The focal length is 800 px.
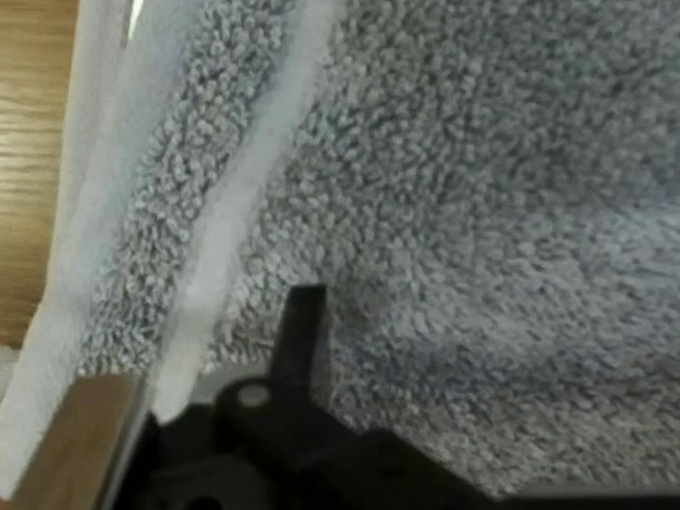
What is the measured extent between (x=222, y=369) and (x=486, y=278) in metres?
0.060

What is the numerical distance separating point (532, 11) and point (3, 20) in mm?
130

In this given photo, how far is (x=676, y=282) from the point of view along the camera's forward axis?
0.150 metres

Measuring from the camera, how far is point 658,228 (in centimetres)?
14.9

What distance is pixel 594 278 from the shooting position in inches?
6.06

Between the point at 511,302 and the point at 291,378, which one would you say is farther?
the point at 511,302

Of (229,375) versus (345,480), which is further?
(229,375)

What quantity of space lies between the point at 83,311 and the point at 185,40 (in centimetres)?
6.3

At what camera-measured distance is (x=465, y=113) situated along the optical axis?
0.151m

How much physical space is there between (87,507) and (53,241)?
0.128m

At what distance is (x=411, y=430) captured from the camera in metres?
0.172

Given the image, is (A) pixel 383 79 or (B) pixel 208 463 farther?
(A) pixel 383 79

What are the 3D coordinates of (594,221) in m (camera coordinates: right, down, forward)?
(0.050, -0.006, 0.152)

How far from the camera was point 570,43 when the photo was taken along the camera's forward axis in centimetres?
14.3

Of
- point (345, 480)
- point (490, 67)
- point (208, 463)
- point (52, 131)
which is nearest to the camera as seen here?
point (345, 480)

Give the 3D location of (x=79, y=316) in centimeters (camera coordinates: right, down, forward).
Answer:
(-5.6, 1.3, 17.9)

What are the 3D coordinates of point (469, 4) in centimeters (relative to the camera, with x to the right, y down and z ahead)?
(2.4, -4.6, 14.5)

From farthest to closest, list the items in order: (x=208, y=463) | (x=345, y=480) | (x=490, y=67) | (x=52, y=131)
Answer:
(x=52, y=131), (x=490, y=67), (x=208, y=463), (x=345, y=480)

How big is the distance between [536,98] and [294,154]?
49 mm

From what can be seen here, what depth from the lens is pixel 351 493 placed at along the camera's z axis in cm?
8.8

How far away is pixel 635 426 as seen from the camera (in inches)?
6.43

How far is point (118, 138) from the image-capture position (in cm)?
16.6

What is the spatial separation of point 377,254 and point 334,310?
15 mm
